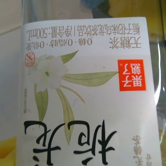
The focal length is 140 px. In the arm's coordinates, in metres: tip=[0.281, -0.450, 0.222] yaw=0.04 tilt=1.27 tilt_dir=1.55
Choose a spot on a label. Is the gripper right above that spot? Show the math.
Label: pixel (87, 89)
Going straight down, the gripper lands at: (96, 137)
Error right in the image ≈ -0.013 m
Error up in the image ≈ -0.007 m, after correcting for the viewing angle (in raw pixels, the point is above the landing spot)
Image right, in the arm's axes = (cos(yaw), sin(yaw)) = (cos(0.04), sin(0.04)) = (0.999, 0.040)
Image up, in the arm's axes = (-sin(yaw), cos(yaw)) = (-0.040, 0.999)
Move = error right × image right + error up × image up = -0.013 × (0.999, 0.040) + (-0.007) × (-0.040, 0.999) = (-0.013, -0.008) m
Target = tip + move = (0.281, -0.450) + (-0.013, -0.008) = (0.268, -0.458) m
Length of the move = √((-0.013)² + (-0.008)²) = 0.015 m
Lined up (within 0.02 m)? 0.015 < 0.02, so yes
